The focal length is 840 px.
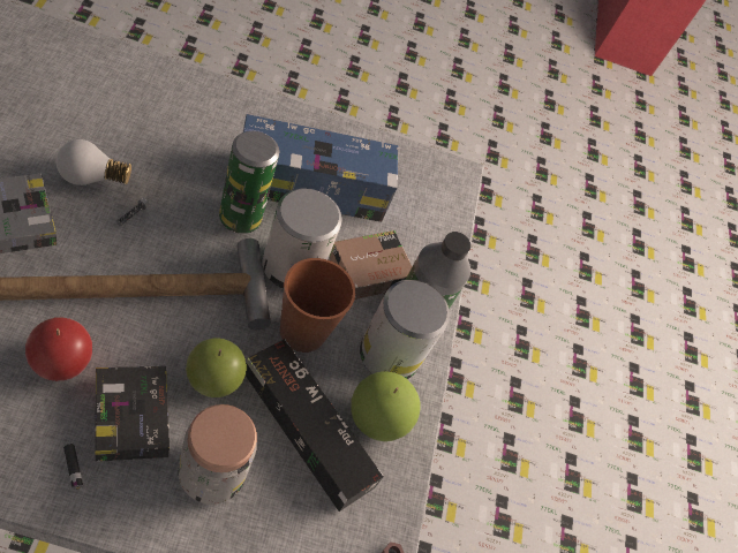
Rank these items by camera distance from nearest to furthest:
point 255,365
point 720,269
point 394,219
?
1. point 255,365
2. point 394,219
3. point 720,269

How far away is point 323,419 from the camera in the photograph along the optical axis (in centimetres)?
88.0

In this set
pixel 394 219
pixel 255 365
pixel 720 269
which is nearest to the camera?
pixel 255 365

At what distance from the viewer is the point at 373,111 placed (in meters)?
2.55

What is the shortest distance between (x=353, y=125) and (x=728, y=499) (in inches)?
59.57

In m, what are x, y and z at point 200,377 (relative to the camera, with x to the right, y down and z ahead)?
(-0.173, 0.103, 0.860)

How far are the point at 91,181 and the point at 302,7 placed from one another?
1902 mm

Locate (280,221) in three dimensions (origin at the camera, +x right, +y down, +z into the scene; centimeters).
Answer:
(-9.6, -6.0, 91.8)

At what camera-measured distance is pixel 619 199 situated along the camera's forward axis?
2.61 meters

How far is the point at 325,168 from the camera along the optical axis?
3.360 ft

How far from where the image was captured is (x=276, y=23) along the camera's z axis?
8.698 ft

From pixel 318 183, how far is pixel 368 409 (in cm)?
30.5

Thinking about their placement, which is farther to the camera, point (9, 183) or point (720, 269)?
point (720, 269)

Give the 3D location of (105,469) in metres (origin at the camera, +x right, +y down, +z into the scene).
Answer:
(-0.261, 0.191, 0.828)

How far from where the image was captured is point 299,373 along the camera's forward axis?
90.2 centimetres

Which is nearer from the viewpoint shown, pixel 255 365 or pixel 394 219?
pixel 255 365

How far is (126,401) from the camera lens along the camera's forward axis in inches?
33.25

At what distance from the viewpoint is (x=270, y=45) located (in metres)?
2.59

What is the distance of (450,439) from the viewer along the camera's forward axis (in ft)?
6.57

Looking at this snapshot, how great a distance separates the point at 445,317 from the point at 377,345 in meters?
0.08

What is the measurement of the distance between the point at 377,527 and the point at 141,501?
240 millimetres

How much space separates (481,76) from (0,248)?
6.882ft
